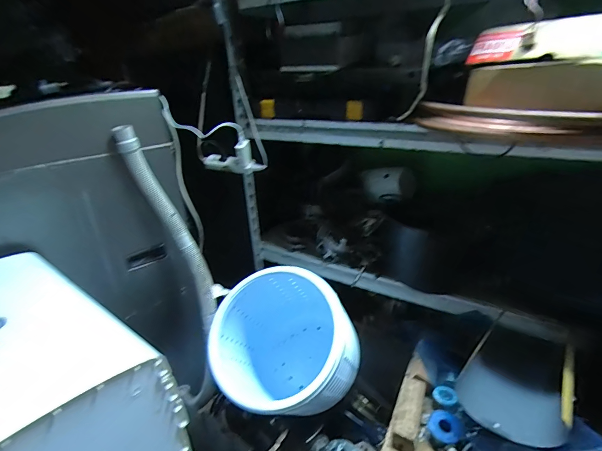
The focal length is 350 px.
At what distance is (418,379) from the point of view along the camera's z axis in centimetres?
67.1

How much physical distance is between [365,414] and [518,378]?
0.44 metres

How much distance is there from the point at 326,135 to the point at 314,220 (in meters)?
0.31

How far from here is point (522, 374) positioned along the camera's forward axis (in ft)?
2.01

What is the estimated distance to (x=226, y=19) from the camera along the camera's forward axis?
2.705 ft

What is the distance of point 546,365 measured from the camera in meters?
0.60

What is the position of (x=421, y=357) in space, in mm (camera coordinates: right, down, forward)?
(246, 270, 705)

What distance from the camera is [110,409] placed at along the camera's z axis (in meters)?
0.38

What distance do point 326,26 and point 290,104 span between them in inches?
7.37

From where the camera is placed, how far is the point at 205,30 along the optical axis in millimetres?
844

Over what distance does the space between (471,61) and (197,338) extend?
912mm

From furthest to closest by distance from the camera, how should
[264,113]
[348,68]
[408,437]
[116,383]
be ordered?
1. [264,113]
2. [348,68]
3. [408,437]
4. [116,383]

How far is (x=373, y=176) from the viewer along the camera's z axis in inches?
42.62

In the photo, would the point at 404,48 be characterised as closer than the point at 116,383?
No

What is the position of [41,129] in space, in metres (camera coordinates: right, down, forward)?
(-0.437, -0.161, 0.584)

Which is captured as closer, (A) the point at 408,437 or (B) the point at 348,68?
(A) the point at 408,437

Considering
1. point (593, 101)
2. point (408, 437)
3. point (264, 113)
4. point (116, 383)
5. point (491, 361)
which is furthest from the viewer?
point (264, 113)

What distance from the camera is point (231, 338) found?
2.735 ft

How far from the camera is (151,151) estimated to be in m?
0.75

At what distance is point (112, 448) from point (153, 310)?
48.7cm

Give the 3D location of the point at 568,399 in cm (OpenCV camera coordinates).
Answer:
(37.1, 24.1, 47.9)

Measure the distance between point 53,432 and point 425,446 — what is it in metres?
0.54

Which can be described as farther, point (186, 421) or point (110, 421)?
point (186, 421)
